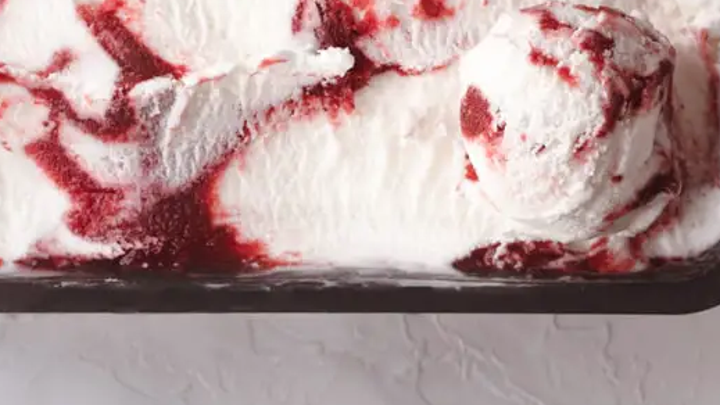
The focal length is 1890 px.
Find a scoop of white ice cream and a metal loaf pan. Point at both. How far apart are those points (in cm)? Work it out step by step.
Scoop of white ice cream: pixel (570, 119), depth ≈ 42.1 cm
Metal loaf pan: pixel (292, 286), depth ≈ 44.9 cm
Gap in the image plane ≈ 7.5 cm
Depth gap = 44.9 − 42.1 = 2.8 cm
Distance = √(gap in the image plane² + depth gap²) = √(7.5² + 2.8²) = 8.0 cm
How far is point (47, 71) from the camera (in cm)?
44.9
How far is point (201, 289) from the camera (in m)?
0.448
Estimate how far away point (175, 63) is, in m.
0.449
